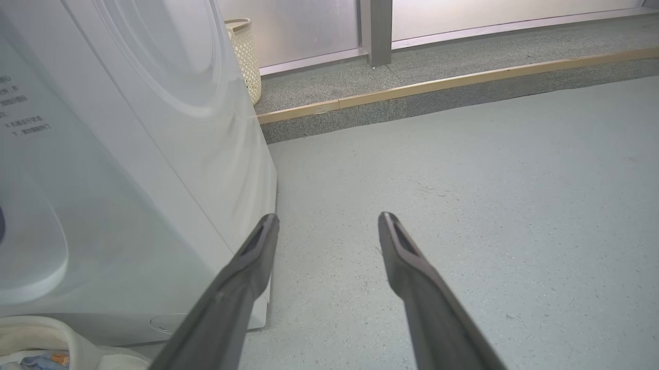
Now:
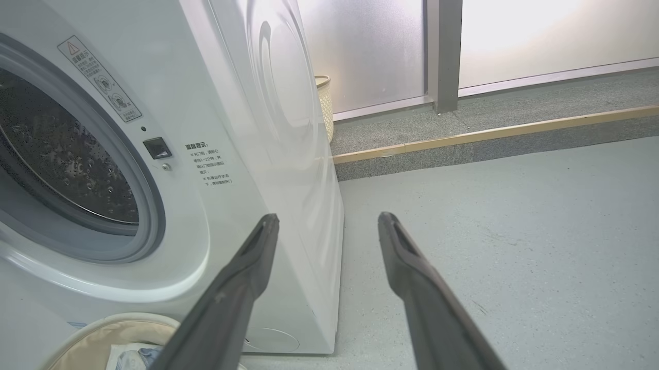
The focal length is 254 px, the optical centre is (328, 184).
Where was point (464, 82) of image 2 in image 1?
[397, 34]
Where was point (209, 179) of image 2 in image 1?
[15, 125]
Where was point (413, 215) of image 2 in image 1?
[348, 173]
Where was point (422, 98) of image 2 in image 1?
[356, 51]
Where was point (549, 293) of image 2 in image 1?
[473, 238]
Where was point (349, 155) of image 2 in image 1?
[279, 113]
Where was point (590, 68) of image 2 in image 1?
[514, 23]
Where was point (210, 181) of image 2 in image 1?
[17, 128]
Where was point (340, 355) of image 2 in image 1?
[274, 327]
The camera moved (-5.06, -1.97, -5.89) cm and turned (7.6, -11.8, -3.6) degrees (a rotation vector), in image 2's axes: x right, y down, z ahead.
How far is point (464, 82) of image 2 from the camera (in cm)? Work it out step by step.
Match in image 1: (397, 34)
Lens distortion: small
Without the rotation = (397, 34) rotated by (-7.6, 11.8, 3.6) degrees = (459, 73)
Disparity in y = 73 - 82 = -9 px, too small to triangulate
Depth by eye ≈ 112.1 cm
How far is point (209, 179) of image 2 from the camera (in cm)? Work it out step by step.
Match in image 1: (15, 125)
Lens distortion: too large to triangulate
Depth by eye ≈ 26.3 cm
